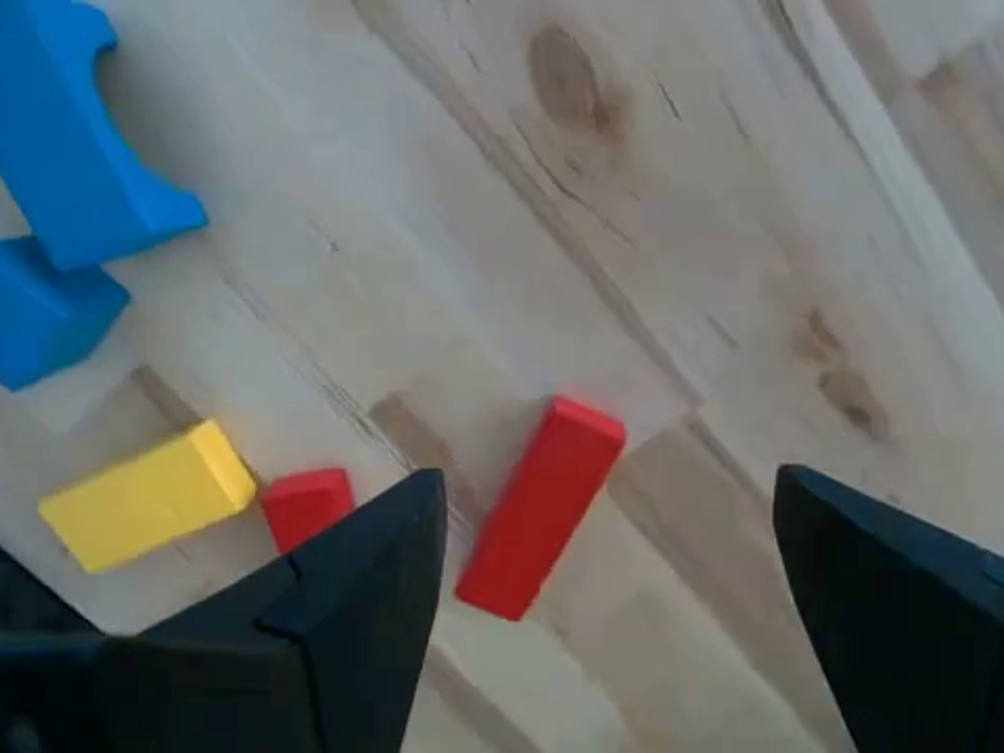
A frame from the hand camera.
The real width of the red bar at column 540, row 509 is roughly 27 millimetres.
The estimated length of the red bar at column 540, row 509 is 79 millimetres.
